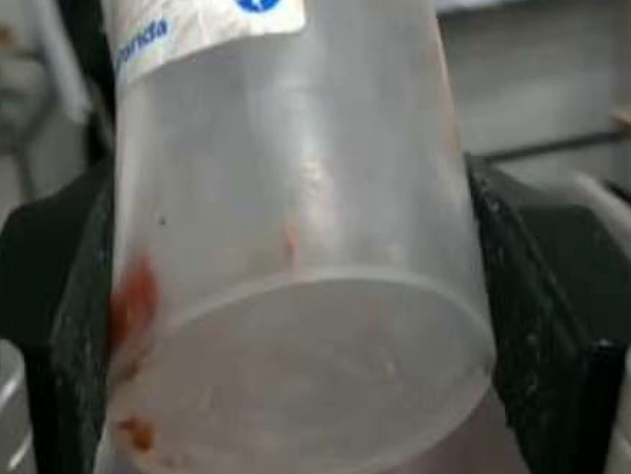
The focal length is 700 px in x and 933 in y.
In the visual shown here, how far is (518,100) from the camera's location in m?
2.889

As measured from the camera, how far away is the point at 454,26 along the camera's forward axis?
2.725 metres

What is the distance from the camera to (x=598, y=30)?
287.4 cm

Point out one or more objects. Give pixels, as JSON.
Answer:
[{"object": "cup", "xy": [259, 83]}]

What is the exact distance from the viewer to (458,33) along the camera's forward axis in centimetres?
274.2

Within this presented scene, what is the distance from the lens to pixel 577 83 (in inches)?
115.18
